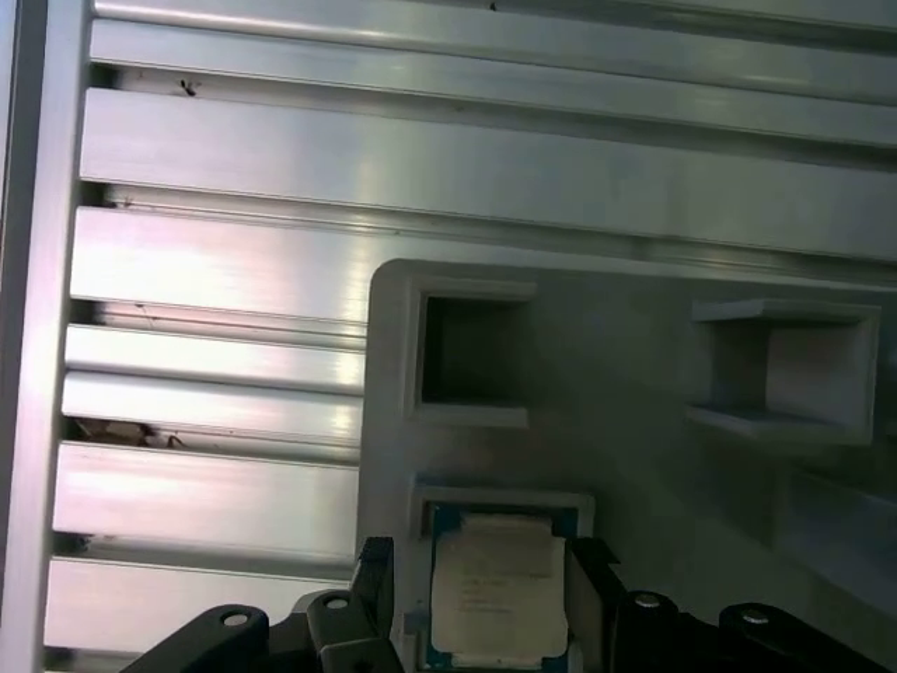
| camera depth of the grey holder block at 792,363 | 6.7 inches |
| the grey holder block at 792,363 real width | 1.8 inches |
